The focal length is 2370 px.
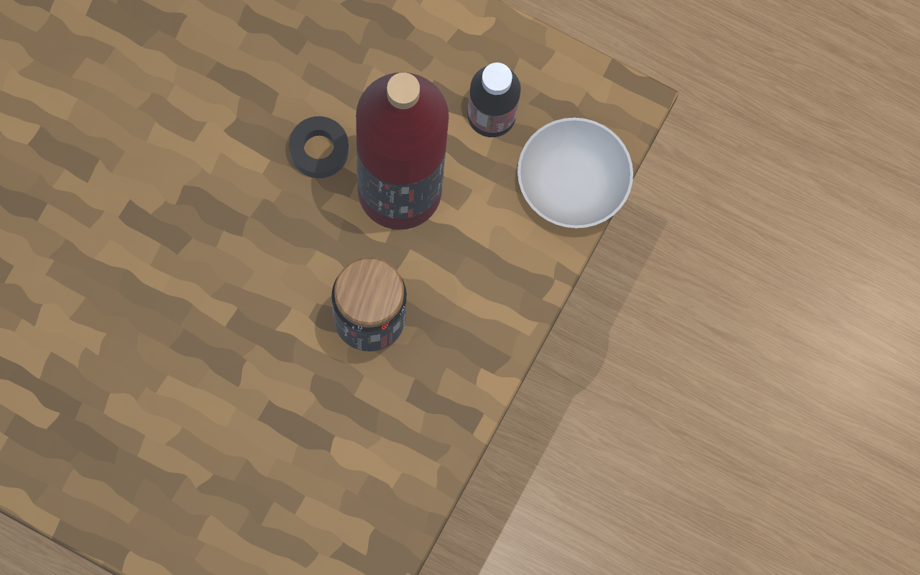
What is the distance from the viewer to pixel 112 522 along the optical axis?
236.5 centimetres

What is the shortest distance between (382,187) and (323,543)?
0.362 meters

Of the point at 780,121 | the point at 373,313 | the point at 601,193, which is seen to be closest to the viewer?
the point at 373,313

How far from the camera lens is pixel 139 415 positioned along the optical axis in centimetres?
239.4

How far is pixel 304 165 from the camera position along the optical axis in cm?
244.9

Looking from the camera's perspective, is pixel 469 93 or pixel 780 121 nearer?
pixel 469 93

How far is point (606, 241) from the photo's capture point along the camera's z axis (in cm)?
324.9

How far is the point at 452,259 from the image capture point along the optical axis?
2.448 metres

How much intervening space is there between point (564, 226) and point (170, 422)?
0.448 metres

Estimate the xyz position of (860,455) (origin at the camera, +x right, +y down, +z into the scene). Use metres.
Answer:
(0.539, 0.226, 3.184)

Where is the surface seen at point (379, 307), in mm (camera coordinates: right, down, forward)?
(-79, 19, 2320)

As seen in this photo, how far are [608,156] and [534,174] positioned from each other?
0.080m

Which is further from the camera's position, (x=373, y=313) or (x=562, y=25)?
(x=562, y=25)

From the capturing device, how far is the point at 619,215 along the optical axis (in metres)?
3.259

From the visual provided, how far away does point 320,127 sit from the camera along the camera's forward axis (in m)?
2.460

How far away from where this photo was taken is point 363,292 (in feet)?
7.624

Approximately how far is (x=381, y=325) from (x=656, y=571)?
93.6 cm

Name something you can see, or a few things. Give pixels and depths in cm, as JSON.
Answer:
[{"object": "bottle", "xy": [493, 100], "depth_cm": 239.5}]
